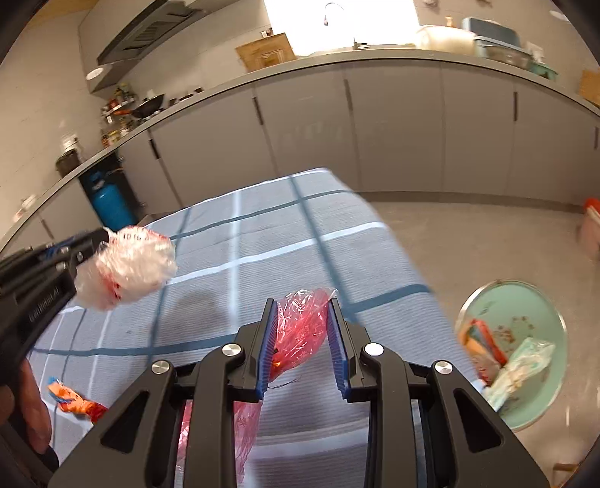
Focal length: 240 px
Distance from the crinkly red cellophane wrapper near <299, 333> to the blue checked woven tablecloth near <299, 241> in millimetres? A rough figure will do. Leave out the unit.
Answer: 171
depth of the blue checked woven tablecloth near <299, 241>
I need it in millimetres. A rough figure will do. Leave out the unit.
Answer: 283
Answer this for the image: the crinkly red cellophane wrapper near <299, 333> closer to the camera than the point at <128, 298>?
Answer: yes
What distance separates the point at <149, 87> from the point at <428, 69> in millimetres? A rough figure will do. Leave out the unit.
Answer: 2217
distance from the point at <361, 67> to the point at <302, 142> in millimetres? A rough figure will do. Leave out the unit.
Answer: 466
Where along the depth axis is the point at <447, 156>, counting from the camera in millimetres? A rough figure will do. Leave out the unit.
Answer: 899
I need the actual distance from the point at <455, 239> to the point at <128, 298>, not the on-screen one. I need it in millimetres. A rough figure will do. Leave out the unit.
Answer: 1089
